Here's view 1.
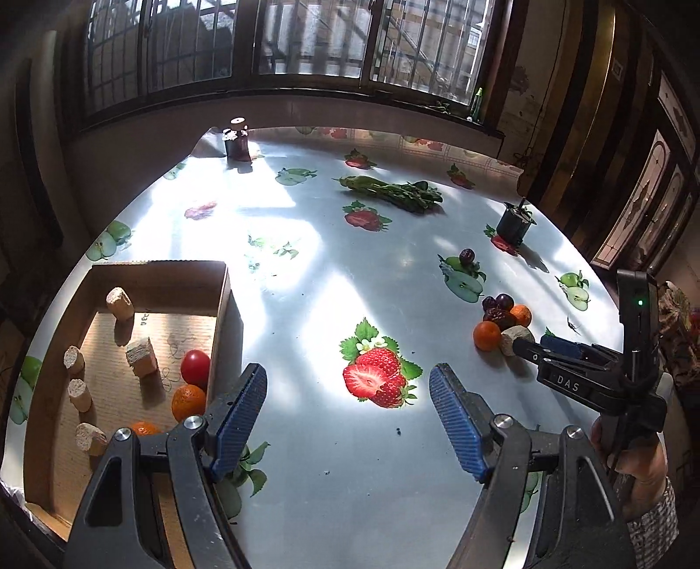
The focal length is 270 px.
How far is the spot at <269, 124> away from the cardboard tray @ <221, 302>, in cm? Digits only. 117.6
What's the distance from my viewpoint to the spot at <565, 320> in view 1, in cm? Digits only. 31.5
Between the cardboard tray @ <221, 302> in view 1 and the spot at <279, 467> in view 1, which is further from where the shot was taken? cardboard tray @ <221, 302> in view 1
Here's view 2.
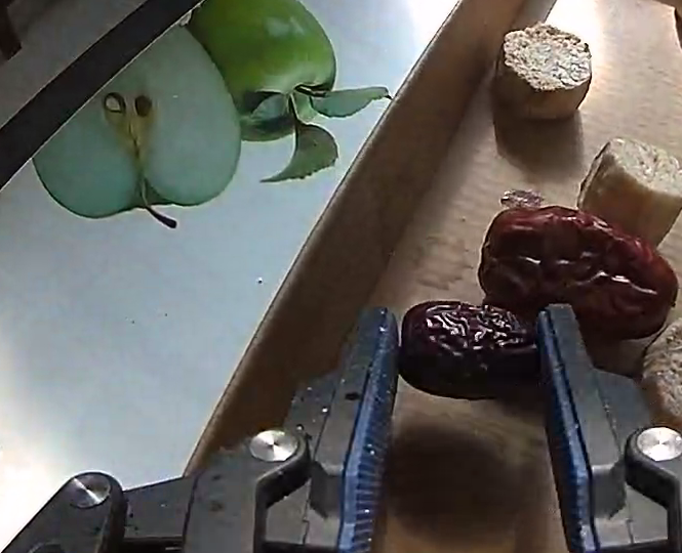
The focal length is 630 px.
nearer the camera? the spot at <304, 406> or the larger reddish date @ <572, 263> spot at <304, 406>
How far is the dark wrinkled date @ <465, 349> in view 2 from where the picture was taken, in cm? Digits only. 11.5
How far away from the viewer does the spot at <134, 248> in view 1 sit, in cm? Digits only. 29.4
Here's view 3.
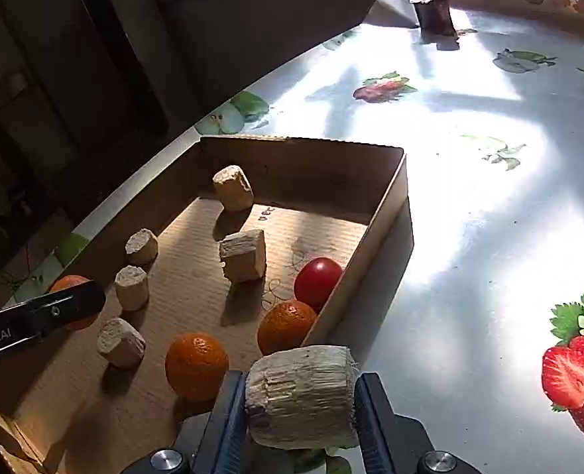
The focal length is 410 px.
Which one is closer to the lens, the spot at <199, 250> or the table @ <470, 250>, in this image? table @ <470, 250>
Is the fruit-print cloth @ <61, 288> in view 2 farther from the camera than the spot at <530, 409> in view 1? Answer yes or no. No.
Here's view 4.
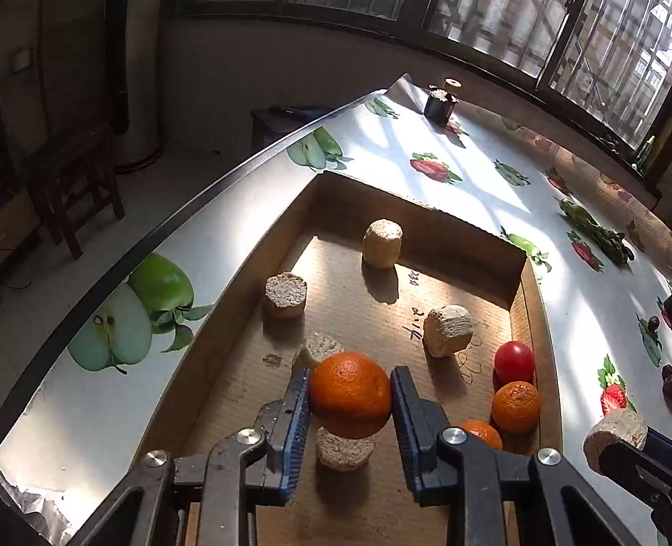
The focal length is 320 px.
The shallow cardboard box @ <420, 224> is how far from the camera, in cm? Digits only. 25.9
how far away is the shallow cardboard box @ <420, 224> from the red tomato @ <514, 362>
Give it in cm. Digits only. 13.5
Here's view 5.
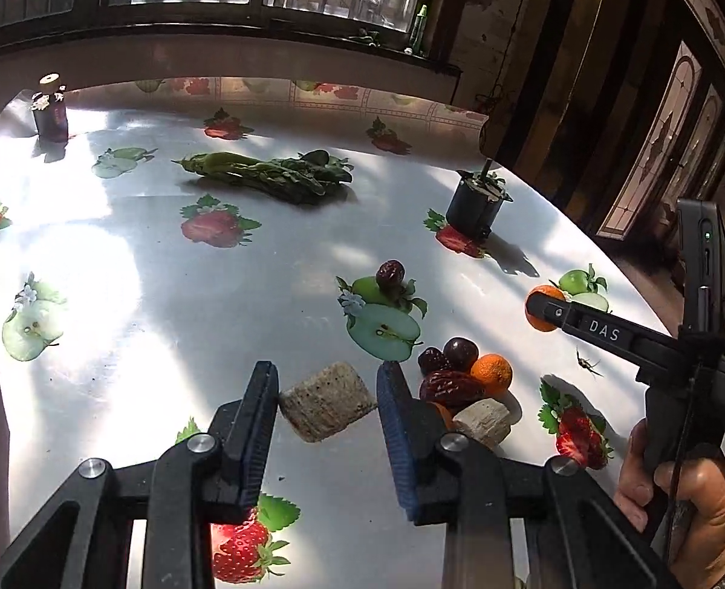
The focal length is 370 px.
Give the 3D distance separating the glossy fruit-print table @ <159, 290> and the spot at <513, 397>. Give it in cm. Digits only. 27.5
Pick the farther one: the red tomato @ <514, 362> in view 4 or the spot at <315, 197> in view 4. spot at <315, 197> in view 4
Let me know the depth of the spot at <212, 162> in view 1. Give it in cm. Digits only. 50.8
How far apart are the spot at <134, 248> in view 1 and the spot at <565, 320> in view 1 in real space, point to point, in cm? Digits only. 65.1
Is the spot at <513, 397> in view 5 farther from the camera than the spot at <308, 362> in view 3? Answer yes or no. Yes.
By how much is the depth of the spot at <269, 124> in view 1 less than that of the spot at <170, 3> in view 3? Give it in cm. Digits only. 67.7
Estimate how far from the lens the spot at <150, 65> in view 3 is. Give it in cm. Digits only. 168.3
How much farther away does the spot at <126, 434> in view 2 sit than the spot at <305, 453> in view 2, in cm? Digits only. 4.6
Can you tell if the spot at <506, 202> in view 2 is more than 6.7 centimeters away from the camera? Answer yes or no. Yes.
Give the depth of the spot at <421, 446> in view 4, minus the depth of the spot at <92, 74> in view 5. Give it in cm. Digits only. -71.0
